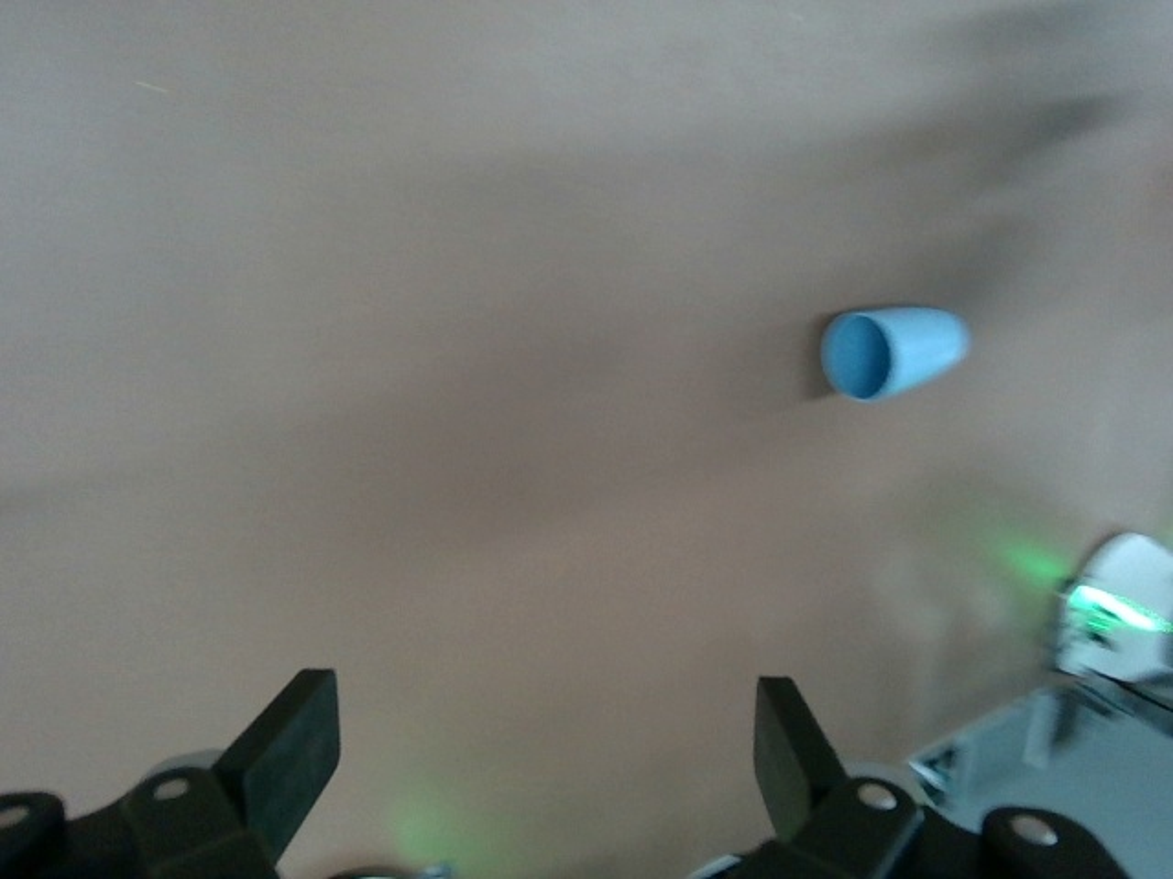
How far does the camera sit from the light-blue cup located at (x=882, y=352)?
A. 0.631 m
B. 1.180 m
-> A
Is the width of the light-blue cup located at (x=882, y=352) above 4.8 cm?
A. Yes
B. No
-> A
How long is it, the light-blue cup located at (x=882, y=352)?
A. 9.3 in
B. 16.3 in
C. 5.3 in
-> C
